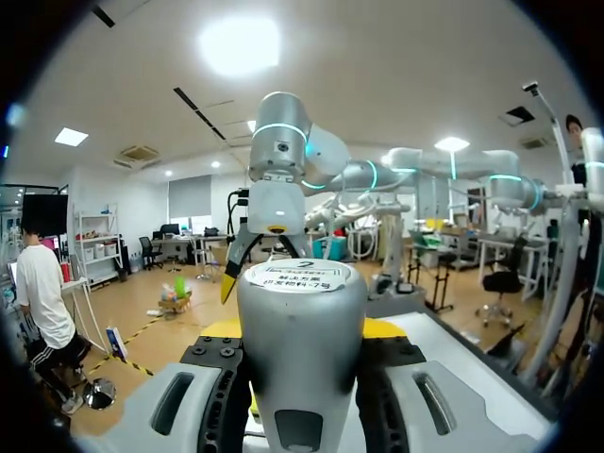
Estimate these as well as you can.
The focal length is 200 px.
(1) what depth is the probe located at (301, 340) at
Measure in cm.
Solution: 6.0 cm.
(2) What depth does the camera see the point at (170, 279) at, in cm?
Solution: Estimated at 328.8 cm.
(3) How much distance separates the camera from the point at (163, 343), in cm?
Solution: Roughly 133.7 cm.
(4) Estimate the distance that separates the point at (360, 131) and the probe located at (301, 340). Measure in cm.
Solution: Looks like 375.4 cm.
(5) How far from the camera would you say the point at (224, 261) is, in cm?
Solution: The depth is 332.6 cm.
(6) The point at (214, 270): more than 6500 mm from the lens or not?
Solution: no
